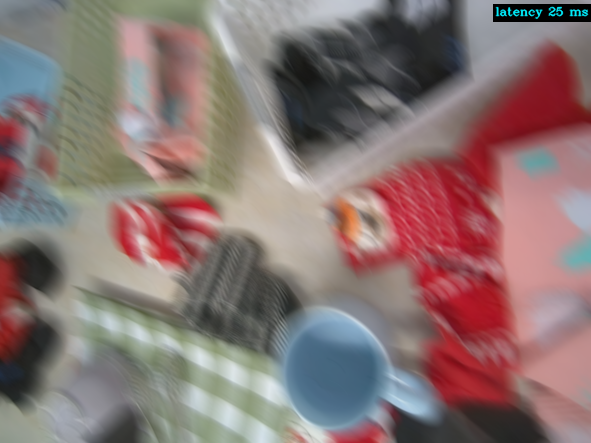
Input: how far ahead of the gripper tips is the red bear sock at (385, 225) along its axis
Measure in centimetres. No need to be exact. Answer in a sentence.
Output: The red bear sock at (385, 225) is 21 cm ahead.
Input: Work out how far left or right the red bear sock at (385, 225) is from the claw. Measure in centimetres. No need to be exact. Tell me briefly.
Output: Something like 9 cm right.
